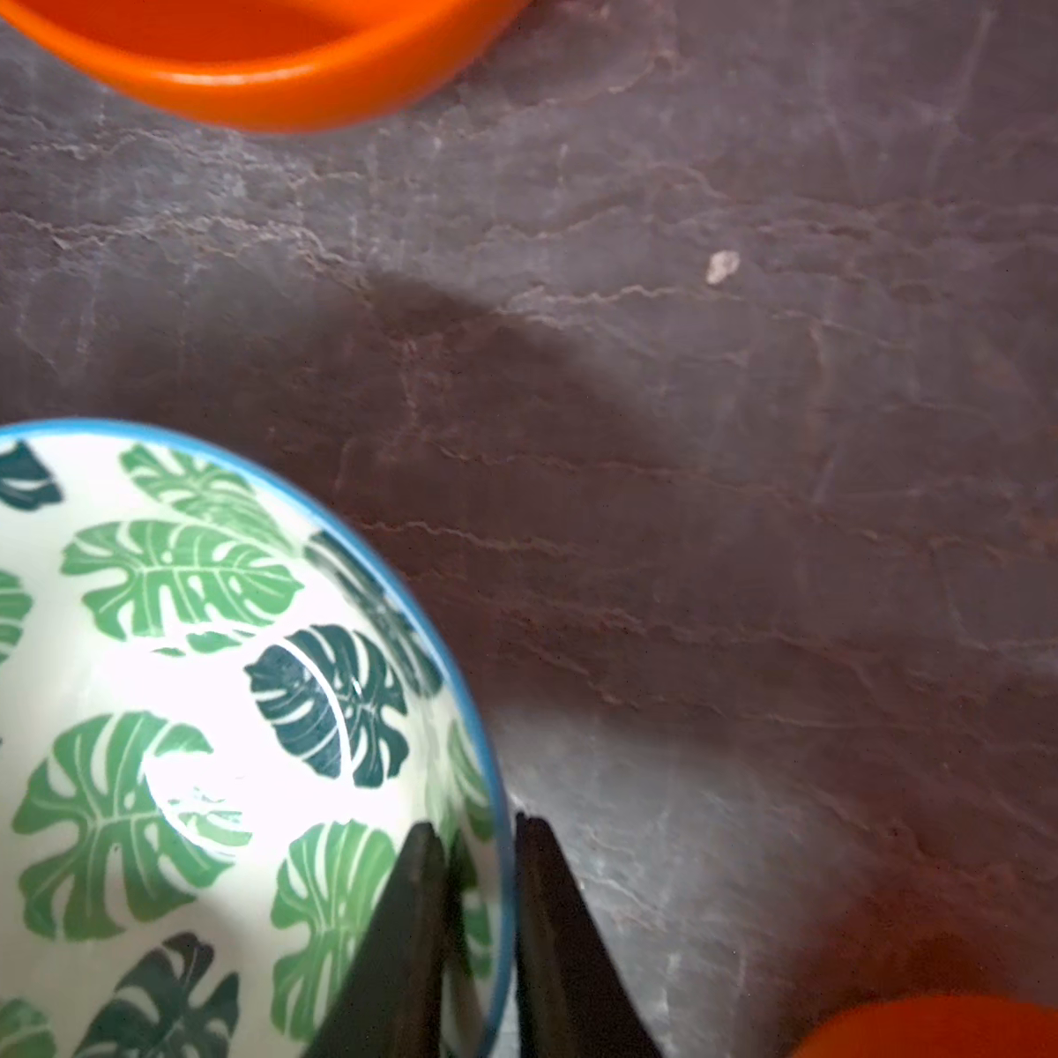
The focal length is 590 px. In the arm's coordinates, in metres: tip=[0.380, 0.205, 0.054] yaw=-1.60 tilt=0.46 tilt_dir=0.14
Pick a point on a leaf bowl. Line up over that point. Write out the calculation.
Leaf bowl: at (97, 729)
Spot straight below the gripper: (475, 857)
Error right in the image ~ -0.081 m
Error up in the image ~ 0.009 m
Image right, in the arm's axes = (cos(yaw), sin(yaw)) = (cos(-1.60), sin(-1.60)) = (-0.029, -1.000)
Image up, in the arm's axes = (-sin(yaw), cos(yaw)) = (1.000, -0.029)
Move = error right * image right + error up * image up = -0.081 * (-0.029, -1.000) + 0.009 * (1.000, -0.029) = (0.011, 0.081) m
Target = tip + move = (0.380, 0.205) + (0.011, 0.081) = (0.391, 0.286) m
Length of the move = sqrt(0.011**2 + 0.081**2) = 0.082 m
Lined up already (within 0.02 m)? 0.082 >= 0.02, so no
